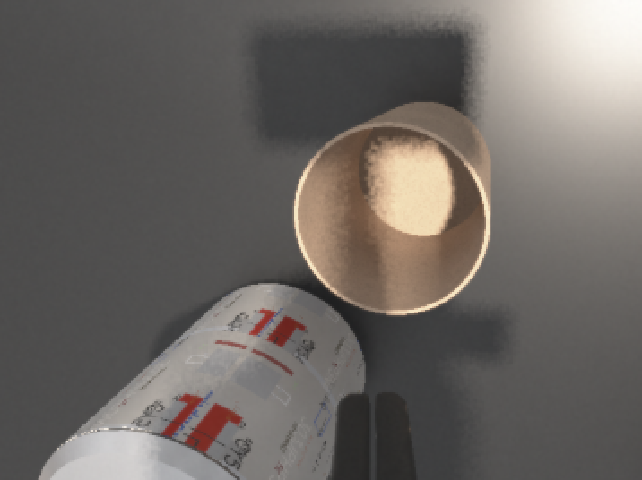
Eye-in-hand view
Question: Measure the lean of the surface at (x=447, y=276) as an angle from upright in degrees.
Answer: 1 deg

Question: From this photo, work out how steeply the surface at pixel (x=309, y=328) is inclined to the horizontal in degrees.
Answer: 90 deg

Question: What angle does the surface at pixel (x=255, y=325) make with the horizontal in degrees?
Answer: 90 deg

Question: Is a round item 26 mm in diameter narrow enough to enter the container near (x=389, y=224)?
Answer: Yes

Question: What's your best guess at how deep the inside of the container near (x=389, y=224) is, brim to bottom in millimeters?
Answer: 65 mm

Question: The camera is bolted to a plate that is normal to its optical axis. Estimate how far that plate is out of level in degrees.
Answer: 25 deg

